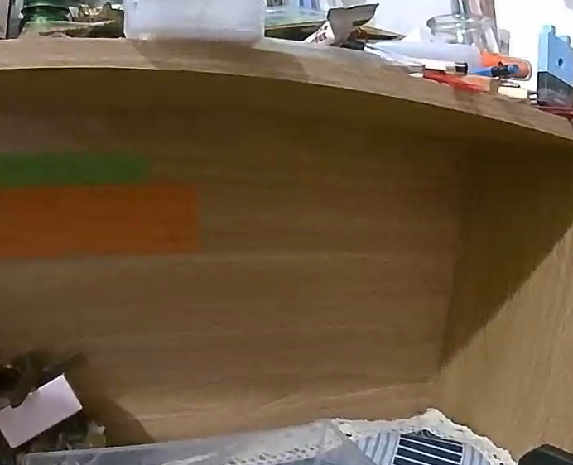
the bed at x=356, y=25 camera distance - Not visible
